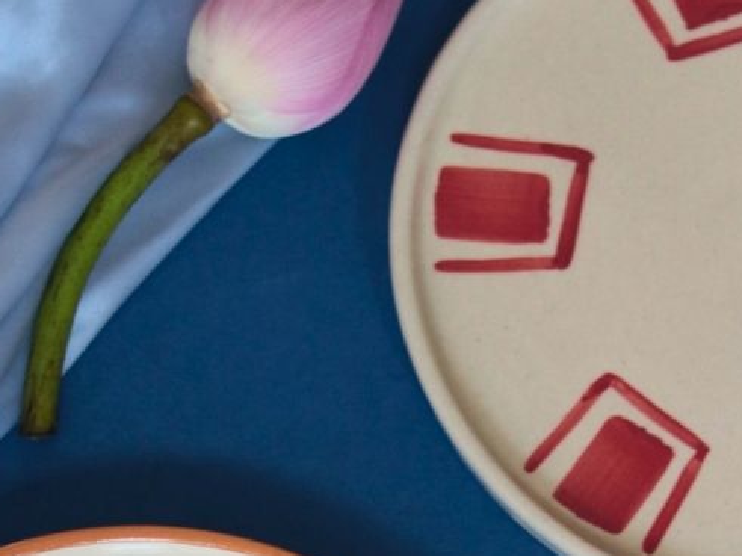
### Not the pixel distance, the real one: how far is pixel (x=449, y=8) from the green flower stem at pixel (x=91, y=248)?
15.2 centimeters

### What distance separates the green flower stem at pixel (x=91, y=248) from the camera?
89.7 centimeters

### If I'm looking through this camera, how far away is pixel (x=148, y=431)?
92.6 centimeters

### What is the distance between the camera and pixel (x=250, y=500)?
92.3 centimeters

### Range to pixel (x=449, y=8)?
96.2 centimeters

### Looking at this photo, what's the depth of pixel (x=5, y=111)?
91.3 centimeters

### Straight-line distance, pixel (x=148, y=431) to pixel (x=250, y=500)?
3.8 centimeters

